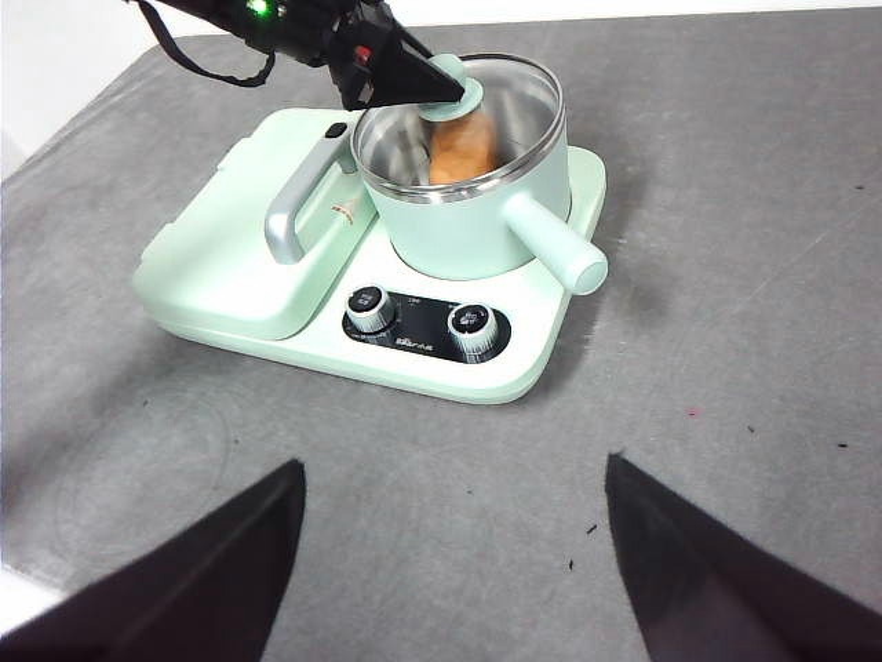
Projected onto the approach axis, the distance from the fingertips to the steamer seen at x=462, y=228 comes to 326 mm.
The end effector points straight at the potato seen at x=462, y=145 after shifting 7 mm to the right and 34 mm up.
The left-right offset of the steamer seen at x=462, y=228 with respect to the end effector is 7 mm to the right.
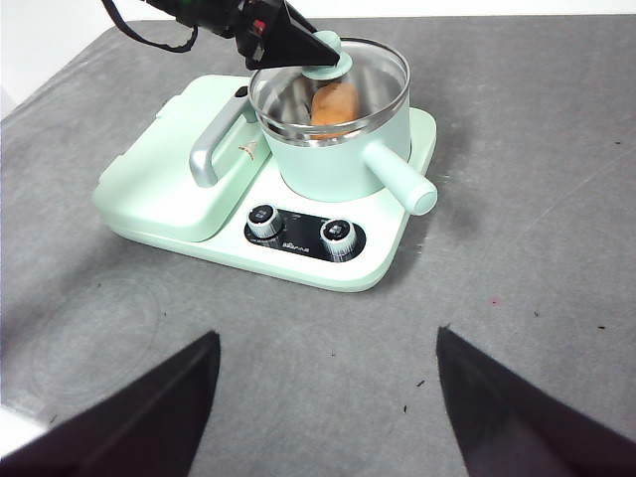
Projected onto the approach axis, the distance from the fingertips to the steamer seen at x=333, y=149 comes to 317 mm.
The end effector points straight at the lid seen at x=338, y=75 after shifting 12 mm to the right and 61 mm up.
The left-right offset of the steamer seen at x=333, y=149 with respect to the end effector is 7 mm to the right.
